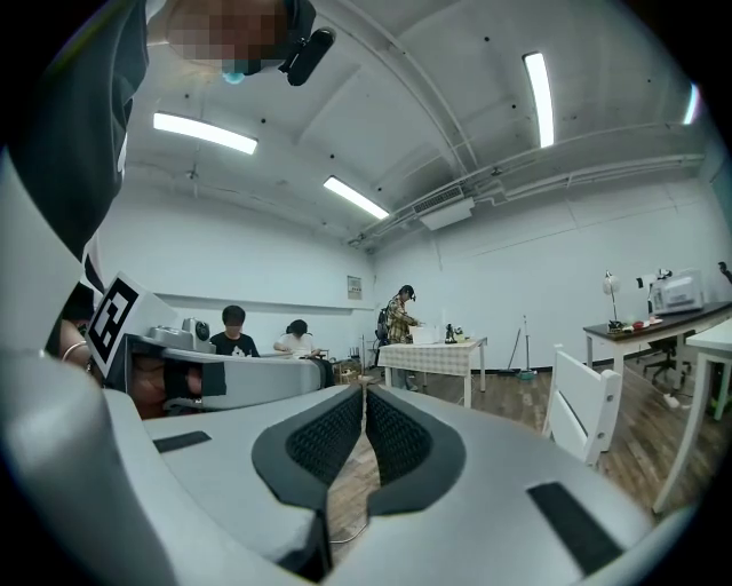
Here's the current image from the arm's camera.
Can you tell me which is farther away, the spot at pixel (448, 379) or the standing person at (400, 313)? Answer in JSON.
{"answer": "spot at pixel (448, 379)"}

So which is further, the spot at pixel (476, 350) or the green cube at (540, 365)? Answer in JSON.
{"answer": null}

